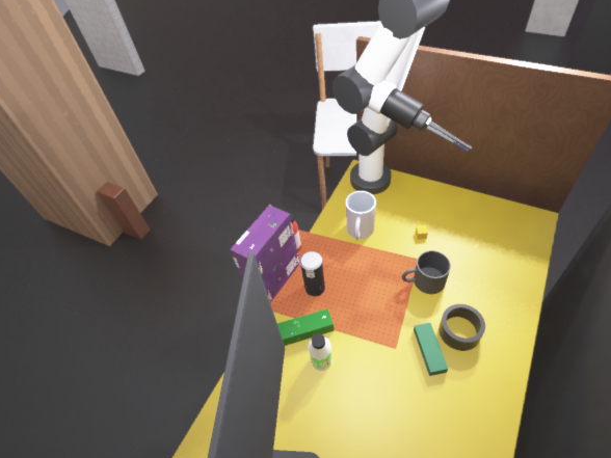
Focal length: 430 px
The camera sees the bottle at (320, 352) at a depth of 91.5 cm.
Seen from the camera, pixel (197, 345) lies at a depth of 192.1 cm.
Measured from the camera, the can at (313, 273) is 101.2 cm away.
